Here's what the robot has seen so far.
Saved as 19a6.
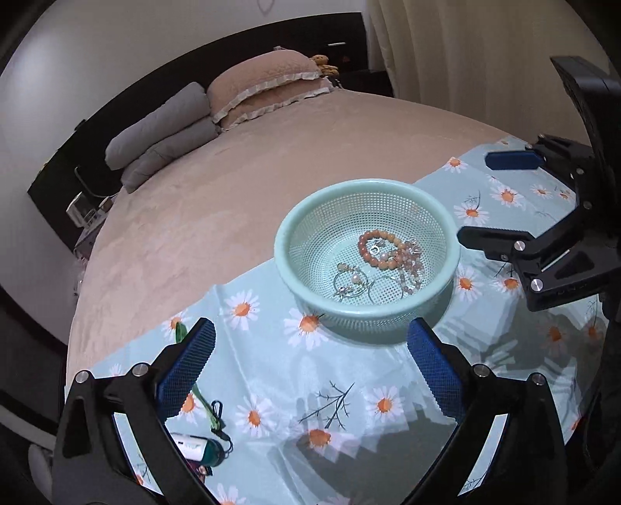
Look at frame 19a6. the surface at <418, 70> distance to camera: 41.0 in
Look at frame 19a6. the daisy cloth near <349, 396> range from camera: 8.4 in
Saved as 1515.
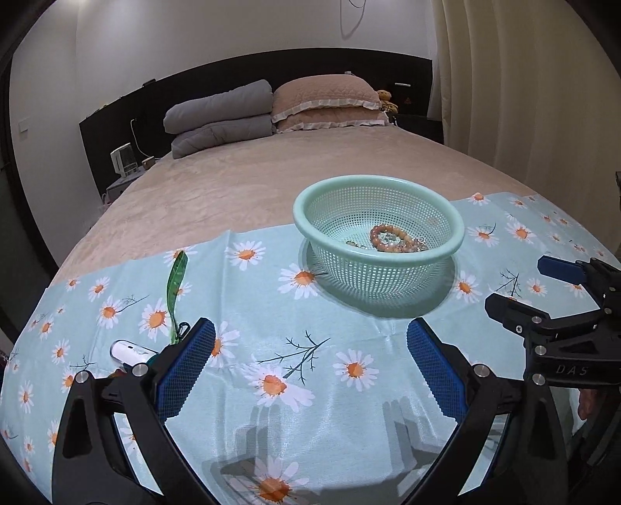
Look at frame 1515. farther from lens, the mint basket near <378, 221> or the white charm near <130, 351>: the mint basket
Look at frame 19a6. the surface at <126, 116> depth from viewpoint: 39.9 in
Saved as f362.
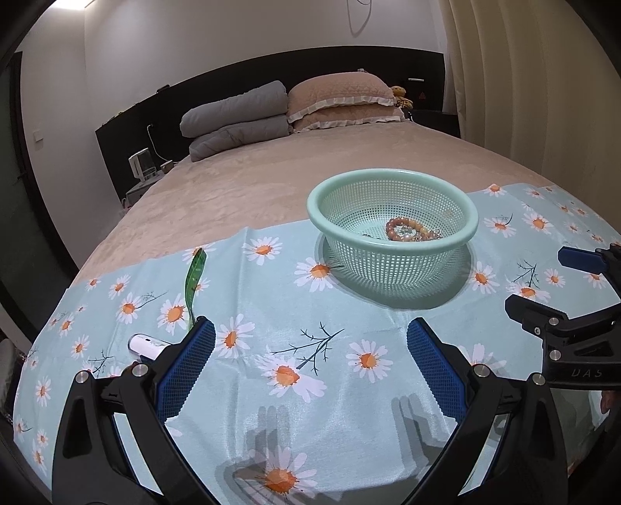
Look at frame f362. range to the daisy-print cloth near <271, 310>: 10.0 in
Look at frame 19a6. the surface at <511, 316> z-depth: 8.3 in
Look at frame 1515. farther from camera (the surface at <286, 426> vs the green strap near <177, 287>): the green strap near <177, 287>
